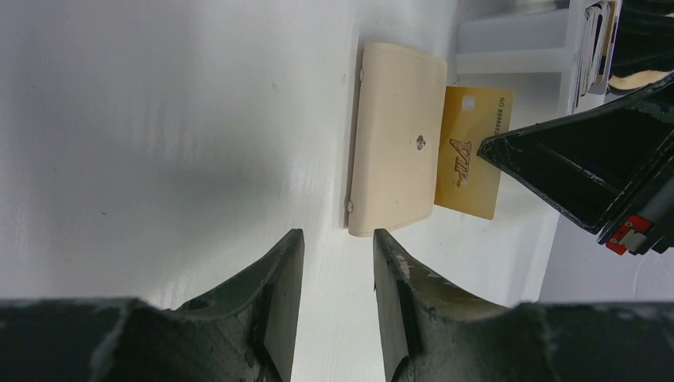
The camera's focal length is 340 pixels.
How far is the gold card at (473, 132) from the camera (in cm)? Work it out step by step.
True span ~ 8.3 cm
Edges: (461, 211), (480, 88)
Span in the image = sqrt((480 - 461)**2 + (211 - 88)**2) = 124 px
Distance from the camera = focal length * true span / span in the image = 340 * 8.3 / 124 = 22.8 cm
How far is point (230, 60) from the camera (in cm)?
13.3
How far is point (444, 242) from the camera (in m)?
0.31
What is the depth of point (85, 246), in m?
0.11
